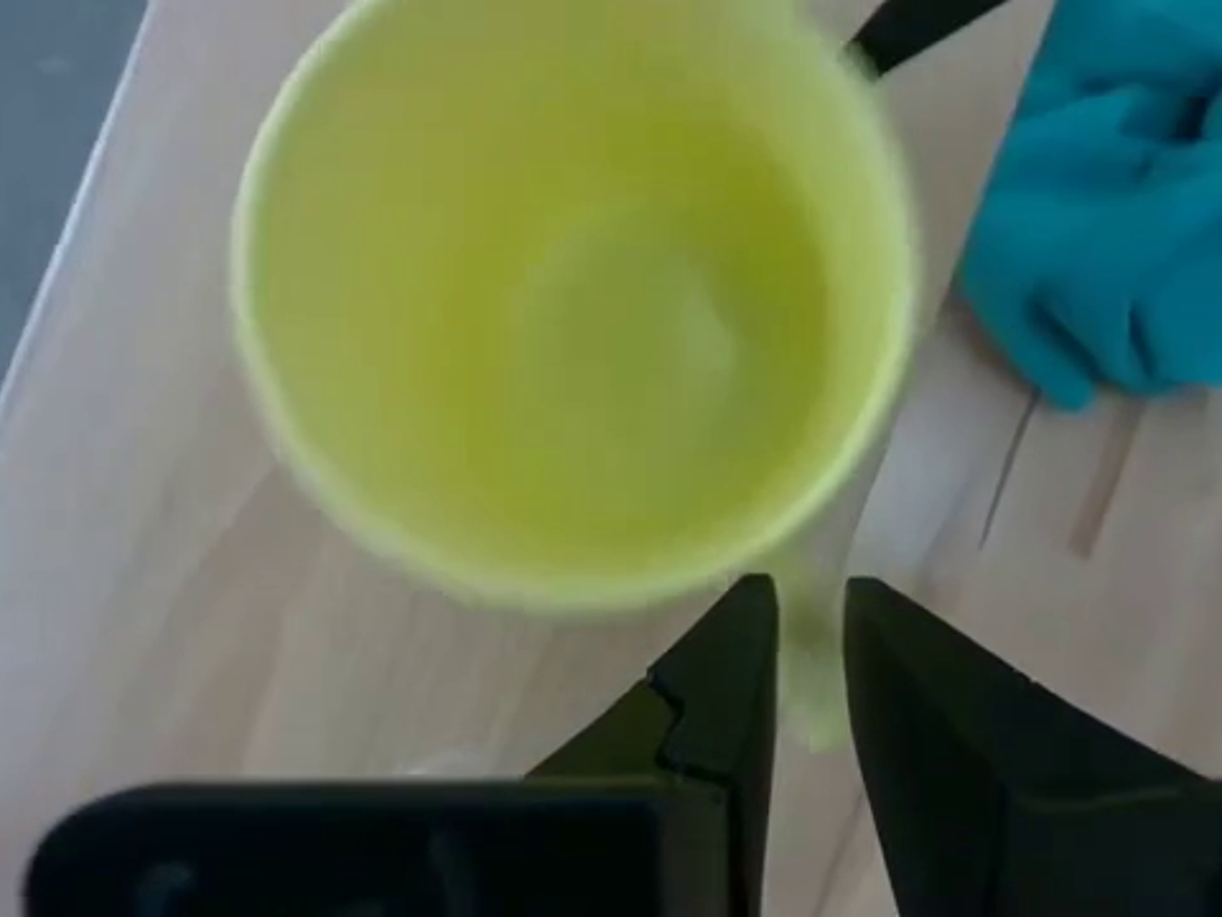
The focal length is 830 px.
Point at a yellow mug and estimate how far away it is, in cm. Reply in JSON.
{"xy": [579, 258], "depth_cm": 16.3}
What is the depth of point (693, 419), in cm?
16.6
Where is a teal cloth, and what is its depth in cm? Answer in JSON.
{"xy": [1144, 215], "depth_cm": 28.2}
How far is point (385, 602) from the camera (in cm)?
19.4
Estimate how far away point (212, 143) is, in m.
0.193
